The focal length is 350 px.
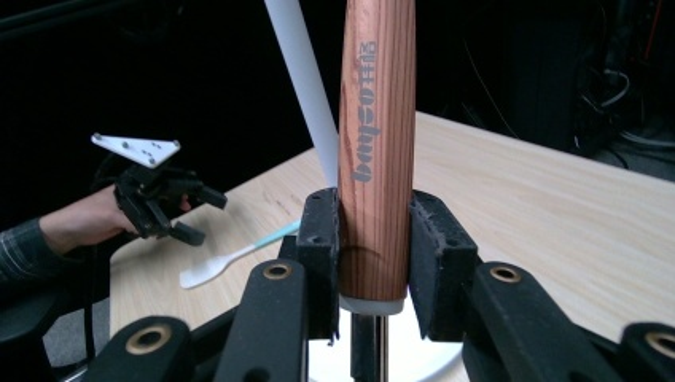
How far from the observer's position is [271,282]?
0.066 metres

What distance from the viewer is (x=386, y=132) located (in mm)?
89

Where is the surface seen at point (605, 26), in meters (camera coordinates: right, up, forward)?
(0.984, 0.603, 1.258)

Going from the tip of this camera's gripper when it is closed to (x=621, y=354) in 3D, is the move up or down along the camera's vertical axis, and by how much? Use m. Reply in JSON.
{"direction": "down", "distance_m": 0.019}

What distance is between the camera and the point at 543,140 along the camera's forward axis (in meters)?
1.373

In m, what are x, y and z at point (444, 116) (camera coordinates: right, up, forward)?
(0.474, 0.325, 1.520)

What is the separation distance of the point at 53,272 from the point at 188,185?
0.664ft

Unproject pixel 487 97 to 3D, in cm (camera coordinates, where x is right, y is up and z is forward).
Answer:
(62.8, 38.7, 143.6)

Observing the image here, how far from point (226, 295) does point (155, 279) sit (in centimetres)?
12.9

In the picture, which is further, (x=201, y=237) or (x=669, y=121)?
(x=669, y=121)

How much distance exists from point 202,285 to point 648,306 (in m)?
0.447

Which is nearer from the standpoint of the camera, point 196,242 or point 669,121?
point 196,242

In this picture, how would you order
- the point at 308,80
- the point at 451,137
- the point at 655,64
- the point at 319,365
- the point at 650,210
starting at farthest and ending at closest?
the point at 655,64 → the point at 451,137 → the point at 650,210 → the point at 319,365 → the point at 308,80

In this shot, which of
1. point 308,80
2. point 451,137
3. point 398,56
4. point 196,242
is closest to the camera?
point 398,56

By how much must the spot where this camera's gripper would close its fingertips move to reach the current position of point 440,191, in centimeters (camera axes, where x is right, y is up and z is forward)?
(12.9, 0.5, 35.2)

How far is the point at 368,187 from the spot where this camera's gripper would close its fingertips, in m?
0.024

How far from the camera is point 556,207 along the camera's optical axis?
1.272ft

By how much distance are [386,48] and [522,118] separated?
1.516m

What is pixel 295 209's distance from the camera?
512 millimetres

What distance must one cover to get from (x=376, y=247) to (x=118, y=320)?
0.452 m

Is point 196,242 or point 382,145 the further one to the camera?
point 196,242

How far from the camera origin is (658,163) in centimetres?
136.5

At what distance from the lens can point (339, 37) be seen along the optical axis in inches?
47.90

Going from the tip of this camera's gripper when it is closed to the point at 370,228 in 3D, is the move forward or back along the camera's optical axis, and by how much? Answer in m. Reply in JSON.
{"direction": "back", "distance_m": 0.023}

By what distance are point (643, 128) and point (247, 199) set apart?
1.783 m

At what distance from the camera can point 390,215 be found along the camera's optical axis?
89mm

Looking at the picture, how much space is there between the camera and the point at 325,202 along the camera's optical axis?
94 mm
